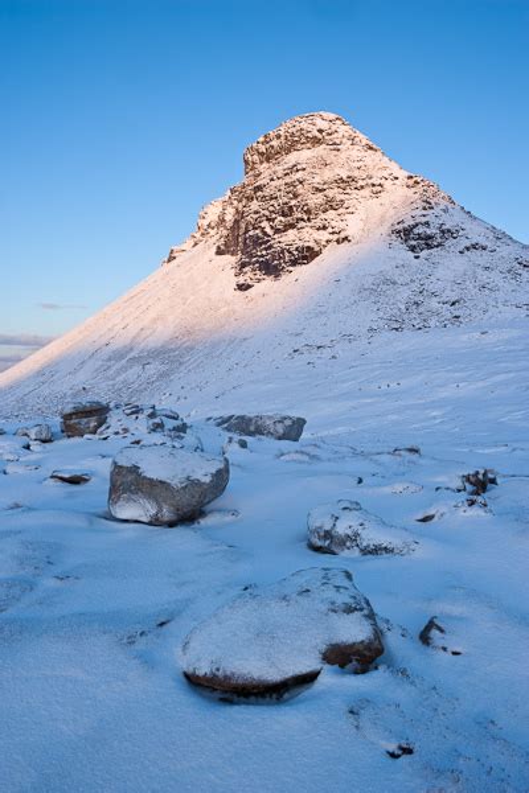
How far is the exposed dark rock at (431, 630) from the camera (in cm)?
287.1
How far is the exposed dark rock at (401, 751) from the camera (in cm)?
200.0
